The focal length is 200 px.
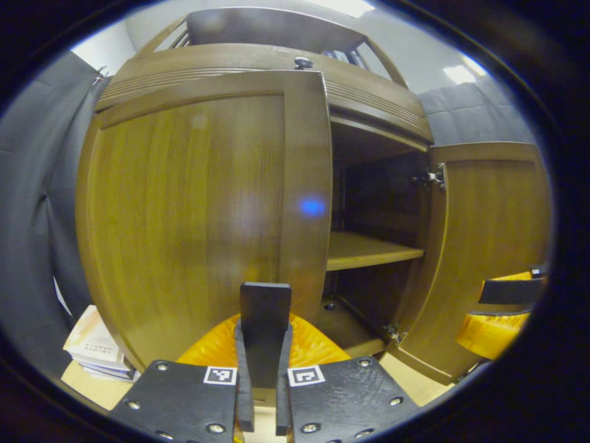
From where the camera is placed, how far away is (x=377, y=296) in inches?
19.04

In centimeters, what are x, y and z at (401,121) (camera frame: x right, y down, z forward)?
(19.7, -19.6, 26.8)

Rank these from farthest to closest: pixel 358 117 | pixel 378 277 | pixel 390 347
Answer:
pixel 378 277
pixel 390 347
pixel 358 117

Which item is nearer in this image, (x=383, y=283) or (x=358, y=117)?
(x=358, y=117)

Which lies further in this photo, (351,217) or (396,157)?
(351,217)

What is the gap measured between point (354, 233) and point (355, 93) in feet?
1.425

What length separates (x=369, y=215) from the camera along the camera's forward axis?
21.30 inches

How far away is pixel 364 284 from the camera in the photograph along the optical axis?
548 mm

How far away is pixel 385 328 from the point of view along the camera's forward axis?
0.408m

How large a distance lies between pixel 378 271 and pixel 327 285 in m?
0.270

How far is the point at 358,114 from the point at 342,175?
1.369ft

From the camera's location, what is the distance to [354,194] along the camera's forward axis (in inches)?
24.02

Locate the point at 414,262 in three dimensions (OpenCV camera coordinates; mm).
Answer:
(270, 98, 371)

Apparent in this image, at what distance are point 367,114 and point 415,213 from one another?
0.843 ft

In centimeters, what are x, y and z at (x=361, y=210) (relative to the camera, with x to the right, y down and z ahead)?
(20.4, -3.7, 57.9)

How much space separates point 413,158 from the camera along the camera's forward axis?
0.368m

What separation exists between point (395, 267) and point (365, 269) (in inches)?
5.29

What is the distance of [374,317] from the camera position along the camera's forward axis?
469 millimetres

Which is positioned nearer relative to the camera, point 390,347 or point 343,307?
point 390,347

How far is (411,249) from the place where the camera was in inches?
13.71

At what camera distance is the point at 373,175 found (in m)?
0.521

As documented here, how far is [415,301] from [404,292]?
4.6 cm

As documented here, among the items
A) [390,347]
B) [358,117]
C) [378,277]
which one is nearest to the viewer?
[358,117]
